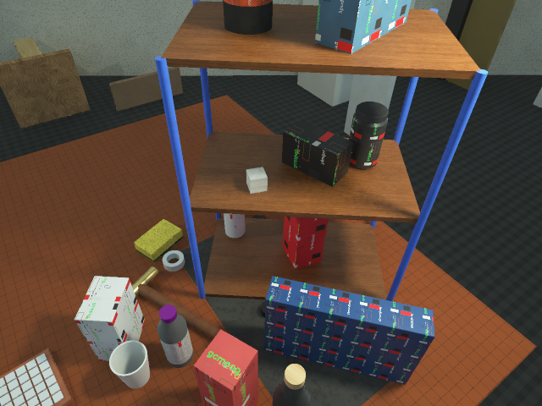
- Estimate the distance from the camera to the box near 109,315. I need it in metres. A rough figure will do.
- That's 0.70 m.
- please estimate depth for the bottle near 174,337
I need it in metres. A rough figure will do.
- The camera is 0.71 m from the bottle near 174,337.
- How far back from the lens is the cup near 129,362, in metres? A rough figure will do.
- 0.77 m from the camera.
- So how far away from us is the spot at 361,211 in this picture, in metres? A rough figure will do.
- Close to 0.72 m.
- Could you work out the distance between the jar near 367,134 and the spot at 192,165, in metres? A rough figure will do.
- It's about 0.69 m.
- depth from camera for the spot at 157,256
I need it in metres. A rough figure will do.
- The camera is 0.99 m from the spot at 157,256.
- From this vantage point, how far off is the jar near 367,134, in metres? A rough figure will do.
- The depth is 0.74 m.
